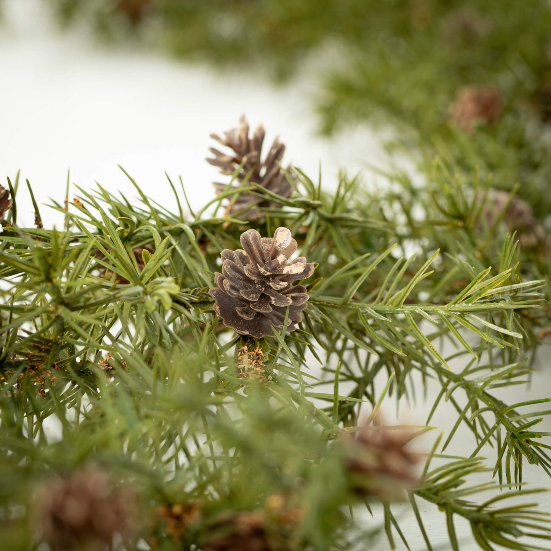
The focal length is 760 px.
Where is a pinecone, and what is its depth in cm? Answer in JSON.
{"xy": [261, 283], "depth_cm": 24.7}
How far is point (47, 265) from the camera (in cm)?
21.6
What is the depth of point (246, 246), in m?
0.245
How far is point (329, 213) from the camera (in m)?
0.310
